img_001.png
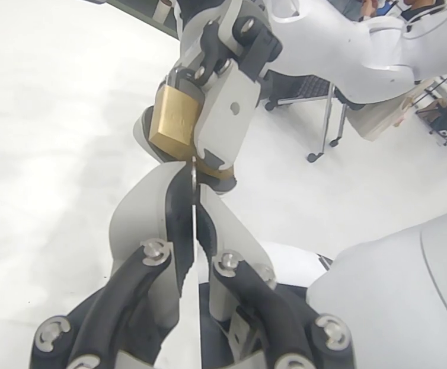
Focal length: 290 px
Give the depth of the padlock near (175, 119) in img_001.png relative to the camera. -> About 12.4 cm
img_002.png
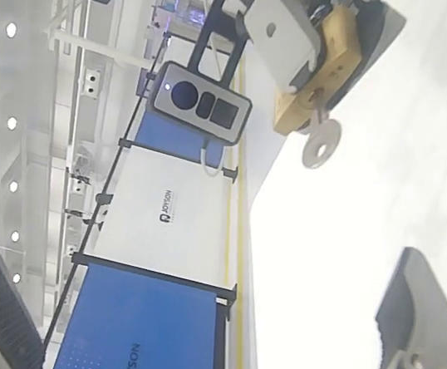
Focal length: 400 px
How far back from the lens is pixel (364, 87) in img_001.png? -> About 45.1 cm
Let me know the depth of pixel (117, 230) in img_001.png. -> About 10.1 cm
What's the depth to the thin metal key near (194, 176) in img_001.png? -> About 12.6 cm
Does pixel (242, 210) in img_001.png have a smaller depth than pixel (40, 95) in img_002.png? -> Yep
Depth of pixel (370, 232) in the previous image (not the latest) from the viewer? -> About 197.8 cm
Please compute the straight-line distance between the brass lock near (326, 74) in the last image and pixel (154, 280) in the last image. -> About 261.1 cm
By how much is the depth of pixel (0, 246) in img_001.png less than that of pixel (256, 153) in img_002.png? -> 325.0 cm
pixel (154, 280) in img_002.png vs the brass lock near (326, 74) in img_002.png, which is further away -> Pixel (154, 280) in img_002.png
